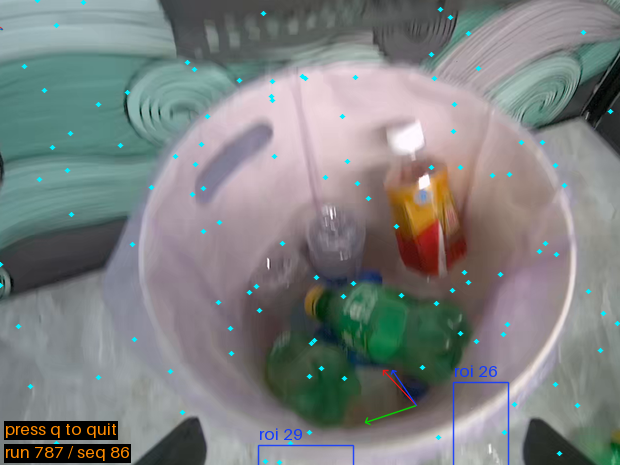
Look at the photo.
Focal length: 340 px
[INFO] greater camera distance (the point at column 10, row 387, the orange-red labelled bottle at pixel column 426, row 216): point at column 10, row 387
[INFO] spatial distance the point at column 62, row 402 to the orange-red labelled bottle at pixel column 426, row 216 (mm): 500
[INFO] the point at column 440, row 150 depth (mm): 296
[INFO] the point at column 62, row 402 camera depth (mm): 479
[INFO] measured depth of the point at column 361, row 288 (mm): 330
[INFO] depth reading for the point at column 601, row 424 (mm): 361
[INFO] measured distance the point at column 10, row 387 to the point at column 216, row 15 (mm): 526
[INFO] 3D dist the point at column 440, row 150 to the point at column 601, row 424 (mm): 386
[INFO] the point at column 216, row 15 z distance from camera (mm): 217
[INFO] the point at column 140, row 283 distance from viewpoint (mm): 196
